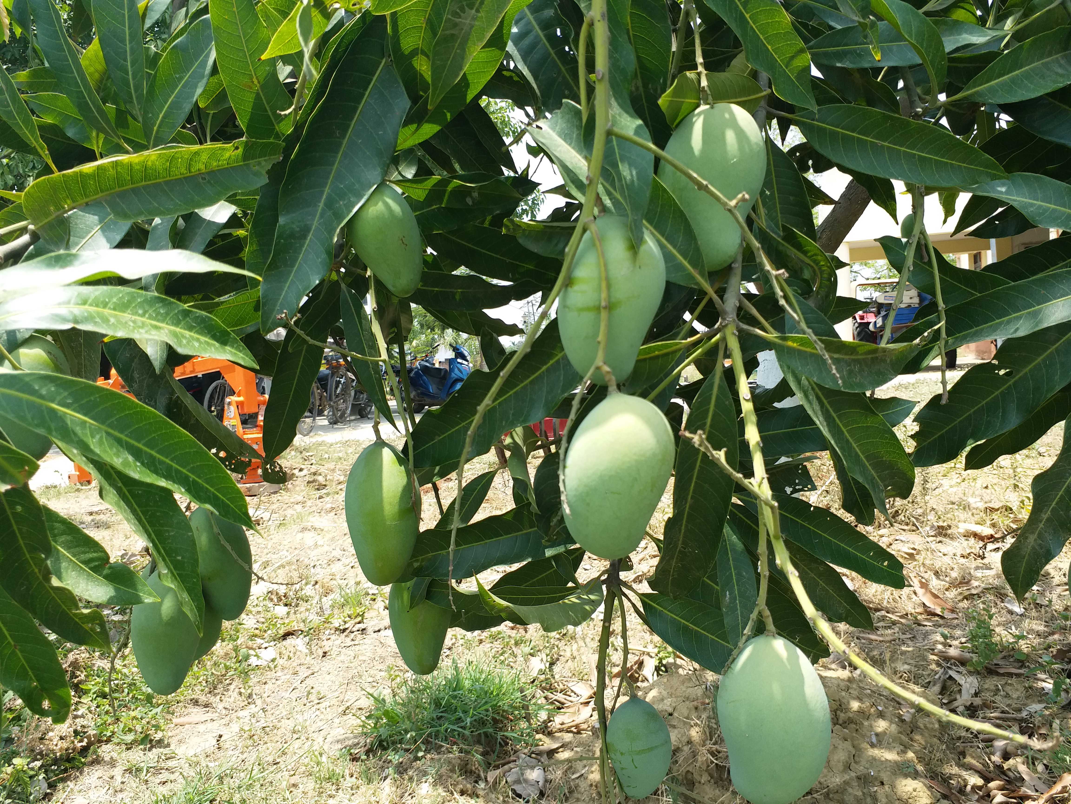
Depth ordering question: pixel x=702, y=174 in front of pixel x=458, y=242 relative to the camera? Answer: yep
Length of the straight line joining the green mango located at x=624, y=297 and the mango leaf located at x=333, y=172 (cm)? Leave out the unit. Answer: 25.0
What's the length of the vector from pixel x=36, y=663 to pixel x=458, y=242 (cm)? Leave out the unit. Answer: 45.6
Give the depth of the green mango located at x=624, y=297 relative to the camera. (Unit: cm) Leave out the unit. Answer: 76.0
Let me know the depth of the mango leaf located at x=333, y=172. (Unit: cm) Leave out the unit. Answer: 85.0
